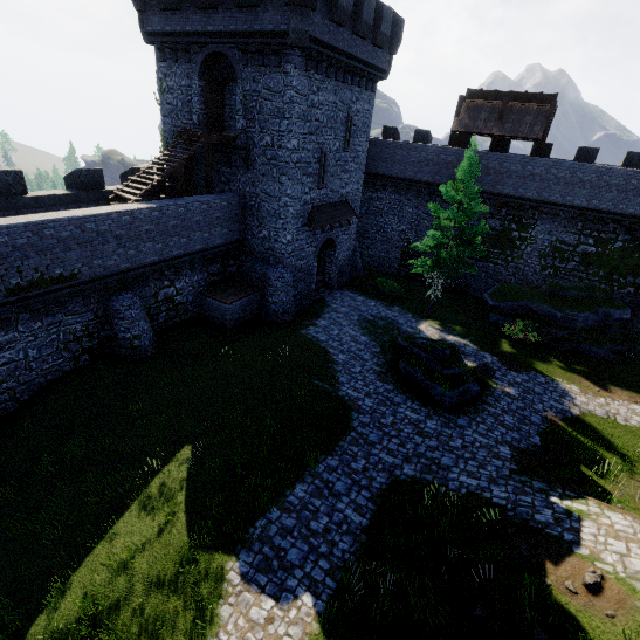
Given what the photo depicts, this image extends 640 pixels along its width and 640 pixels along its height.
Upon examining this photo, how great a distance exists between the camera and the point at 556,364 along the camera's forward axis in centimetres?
2159

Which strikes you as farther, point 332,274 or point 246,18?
point 332,274

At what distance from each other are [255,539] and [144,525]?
3.49 m

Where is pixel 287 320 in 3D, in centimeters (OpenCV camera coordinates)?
(-200, 6, 2306)

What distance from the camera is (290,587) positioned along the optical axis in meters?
9.38

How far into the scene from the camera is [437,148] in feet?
94.3

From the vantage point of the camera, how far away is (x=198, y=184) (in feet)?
78.6

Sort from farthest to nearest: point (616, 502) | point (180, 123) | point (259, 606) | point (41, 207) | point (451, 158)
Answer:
point (451, 158)
point (180, 123)
point (41, 207)
point (616, 502)
point (259, 606)

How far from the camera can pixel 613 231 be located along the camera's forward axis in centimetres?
2538

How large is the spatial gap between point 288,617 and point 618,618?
7.21 metres

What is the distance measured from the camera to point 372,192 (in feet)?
108

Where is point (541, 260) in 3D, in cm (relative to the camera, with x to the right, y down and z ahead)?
(1649, -437, 2810)

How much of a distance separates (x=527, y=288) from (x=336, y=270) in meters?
13.1

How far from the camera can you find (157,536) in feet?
34.7

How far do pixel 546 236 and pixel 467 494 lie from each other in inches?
900

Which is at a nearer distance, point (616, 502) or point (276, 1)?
point (616, 502)

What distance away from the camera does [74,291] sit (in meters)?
15.4

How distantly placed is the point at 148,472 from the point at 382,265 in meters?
27.0

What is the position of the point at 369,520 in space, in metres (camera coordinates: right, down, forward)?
(1.54, 6.25, 11.37)

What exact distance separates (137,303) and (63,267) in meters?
3.61

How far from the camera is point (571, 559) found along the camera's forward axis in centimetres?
885

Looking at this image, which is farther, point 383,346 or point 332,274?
point 332,274

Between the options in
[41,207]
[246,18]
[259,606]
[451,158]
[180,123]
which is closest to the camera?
[259,606]
